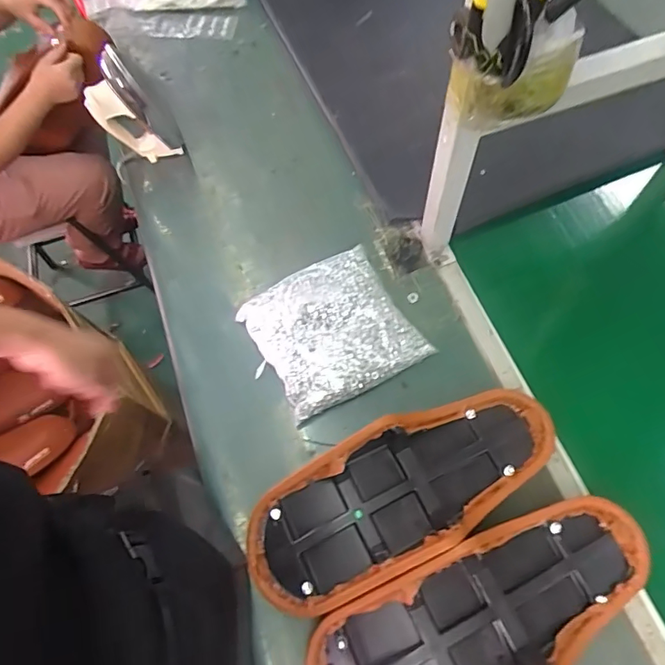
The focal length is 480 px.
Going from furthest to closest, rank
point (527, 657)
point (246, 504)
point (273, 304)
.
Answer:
point (273, 304), point (246, 504), point (527, 657)

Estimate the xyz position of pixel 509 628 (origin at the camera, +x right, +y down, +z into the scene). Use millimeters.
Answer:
(222, 372, 598)

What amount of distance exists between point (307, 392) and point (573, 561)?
43.4 centimetres

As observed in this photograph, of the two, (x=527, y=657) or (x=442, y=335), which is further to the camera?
(x=442, y=335)

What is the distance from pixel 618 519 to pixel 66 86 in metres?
1.264

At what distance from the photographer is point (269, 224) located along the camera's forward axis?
0.995 metres

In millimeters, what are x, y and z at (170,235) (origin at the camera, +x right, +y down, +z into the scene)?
(-331, -198, 970)

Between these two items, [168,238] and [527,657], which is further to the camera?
[168,238]

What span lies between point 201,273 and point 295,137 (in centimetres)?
38.5

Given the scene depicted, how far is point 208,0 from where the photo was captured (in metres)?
1.195

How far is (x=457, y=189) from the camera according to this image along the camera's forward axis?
0.757 metres

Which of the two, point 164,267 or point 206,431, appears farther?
point 164,267

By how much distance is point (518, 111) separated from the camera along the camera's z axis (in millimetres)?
582

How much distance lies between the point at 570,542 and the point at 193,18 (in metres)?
1.451

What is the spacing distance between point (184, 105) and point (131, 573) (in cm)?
102.8

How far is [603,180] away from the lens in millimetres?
958

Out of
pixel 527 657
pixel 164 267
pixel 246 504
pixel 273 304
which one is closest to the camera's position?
pixel 527 657

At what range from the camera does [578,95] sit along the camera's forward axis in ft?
2.160

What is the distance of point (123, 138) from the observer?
966 millimetres

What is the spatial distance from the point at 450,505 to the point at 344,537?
0.503 feet

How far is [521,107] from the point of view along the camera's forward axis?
1.893ft

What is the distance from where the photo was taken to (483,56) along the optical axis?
0.501 m

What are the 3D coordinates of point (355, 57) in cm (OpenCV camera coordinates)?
(5.3, -61.8, 107.0)
